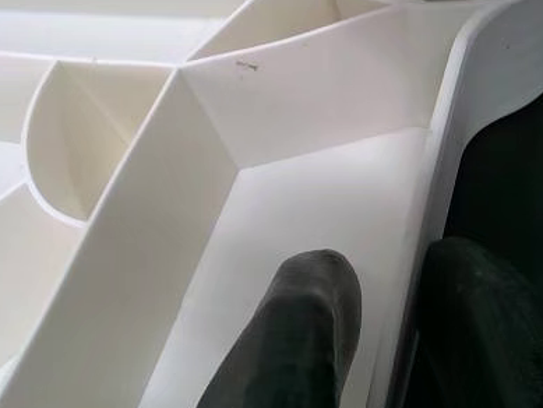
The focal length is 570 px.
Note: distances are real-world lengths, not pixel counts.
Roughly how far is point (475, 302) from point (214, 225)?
0.089 metres

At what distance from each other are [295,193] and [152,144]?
0.038 meters

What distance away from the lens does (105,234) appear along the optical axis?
0.116 meters

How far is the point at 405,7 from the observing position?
10.5 centimetres

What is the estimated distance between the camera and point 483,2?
9.8 centimetres

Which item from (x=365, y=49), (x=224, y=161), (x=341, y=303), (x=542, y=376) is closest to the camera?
(x=542, y=376)

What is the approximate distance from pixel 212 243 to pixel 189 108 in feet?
0.118

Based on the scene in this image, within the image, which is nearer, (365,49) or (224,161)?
(365,49)

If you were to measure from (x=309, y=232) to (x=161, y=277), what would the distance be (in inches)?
1.40

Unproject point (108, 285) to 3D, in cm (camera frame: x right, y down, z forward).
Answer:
(-3.1, 1.6, 11.4)

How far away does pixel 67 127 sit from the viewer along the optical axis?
0.141 m

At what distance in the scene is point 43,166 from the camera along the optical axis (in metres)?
0.133

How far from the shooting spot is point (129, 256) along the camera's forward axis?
120 mm

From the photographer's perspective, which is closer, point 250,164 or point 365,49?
point 365,49

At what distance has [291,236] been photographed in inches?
5.48

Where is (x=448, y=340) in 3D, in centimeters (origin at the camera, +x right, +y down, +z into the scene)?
(2.4, 1.8, 7.5)

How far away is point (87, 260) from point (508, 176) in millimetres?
88

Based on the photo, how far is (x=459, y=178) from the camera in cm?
12.4

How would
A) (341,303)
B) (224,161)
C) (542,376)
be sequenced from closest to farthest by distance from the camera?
(542,376) → (341,303) → (224,161)

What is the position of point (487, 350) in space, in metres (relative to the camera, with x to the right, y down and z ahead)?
(0.025, 0.017, 0.063)

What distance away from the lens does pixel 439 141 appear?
100mm

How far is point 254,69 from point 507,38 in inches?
1.94

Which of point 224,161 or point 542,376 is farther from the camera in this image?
point 224,161
